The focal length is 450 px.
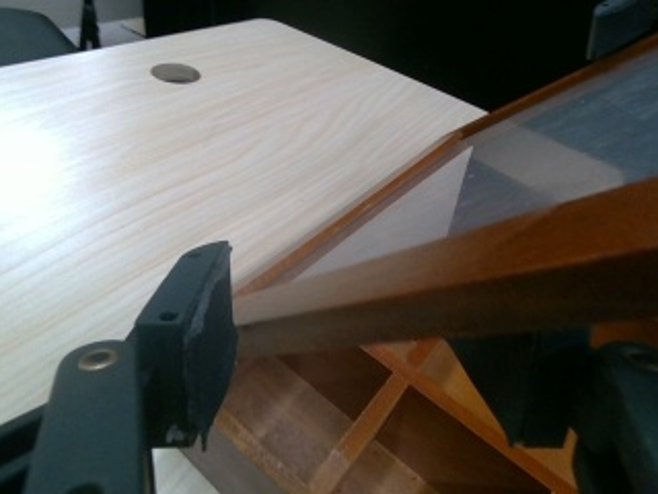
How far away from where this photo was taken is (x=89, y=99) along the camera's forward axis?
0.38 m

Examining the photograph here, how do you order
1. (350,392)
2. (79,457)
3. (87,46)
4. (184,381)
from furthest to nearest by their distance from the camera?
(87,46) > (350,392) > (184,381) > (79,457)

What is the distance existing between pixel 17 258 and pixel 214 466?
0.548ft

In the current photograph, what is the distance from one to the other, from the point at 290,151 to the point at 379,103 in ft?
0.54

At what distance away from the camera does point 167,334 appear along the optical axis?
0.07 m

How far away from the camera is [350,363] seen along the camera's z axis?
0.20 metres

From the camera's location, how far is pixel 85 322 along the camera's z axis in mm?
219

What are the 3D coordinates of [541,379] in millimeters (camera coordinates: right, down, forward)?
(33, 21, 73)

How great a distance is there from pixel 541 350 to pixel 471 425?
4.39 inches

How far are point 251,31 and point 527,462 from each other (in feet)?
1.92

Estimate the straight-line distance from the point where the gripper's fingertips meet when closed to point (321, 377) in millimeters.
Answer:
118

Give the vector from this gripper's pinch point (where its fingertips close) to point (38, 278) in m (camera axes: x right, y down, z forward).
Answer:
(-0.159, 0.010, 0.116)

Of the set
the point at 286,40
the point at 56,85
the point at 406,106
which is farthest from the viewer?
the point at 286,40

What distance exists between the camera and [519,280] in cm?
6.3

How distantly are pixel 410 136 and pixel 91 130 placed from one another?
0.963 ft

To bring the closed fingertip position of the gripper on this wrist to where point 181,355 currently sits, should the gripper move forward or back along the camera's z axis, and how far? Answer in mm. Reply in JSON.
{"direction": "back", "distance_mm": 42}

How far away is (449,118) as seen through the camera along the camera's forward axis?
512 mm

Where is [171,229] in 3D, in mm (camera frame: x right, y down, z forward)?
(-102, -11, 282)

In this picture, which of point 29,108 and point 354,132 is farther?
point 354,132

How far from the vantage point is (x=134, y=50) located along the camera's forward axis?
0.47 metres

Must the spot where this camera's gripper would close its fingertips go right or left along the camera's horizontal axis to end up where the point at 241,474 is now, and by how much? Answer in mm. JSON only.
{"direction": "left", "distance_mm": 32}

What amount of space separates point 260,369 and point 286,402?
2.2 centimetres

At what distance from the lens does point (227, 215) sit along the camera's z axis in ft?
1.00

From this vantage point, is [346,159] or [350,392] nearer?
[350,392]

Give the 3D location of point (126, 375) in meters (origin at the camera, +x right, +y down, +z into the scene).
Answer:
(-0.029, 0.018, 0.061)

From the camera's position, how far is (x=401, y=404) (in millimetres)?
187

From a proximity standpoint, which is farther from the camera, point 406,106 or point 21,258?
point 406,106
